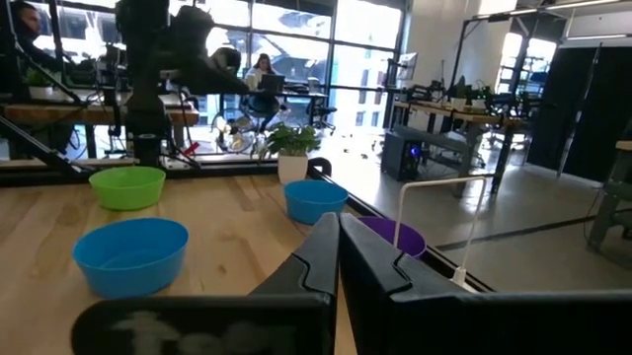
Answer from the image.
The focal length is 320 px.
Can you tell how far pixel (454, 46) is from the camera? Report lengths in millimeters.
The depth is 4110 mm.
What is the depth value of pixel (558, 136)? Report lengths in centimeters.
Around 420.8 cm.
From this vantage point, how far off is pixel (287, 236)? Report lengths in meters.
It's 0.508 m away.
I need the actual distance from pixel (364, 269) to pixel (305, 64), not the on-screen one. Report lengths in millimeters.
Roughly 4866 mm in a straight line.
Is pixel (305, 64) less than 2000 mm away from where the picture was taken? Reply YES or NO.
NO
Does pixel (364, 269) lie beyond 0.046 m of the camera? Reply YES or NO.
YES
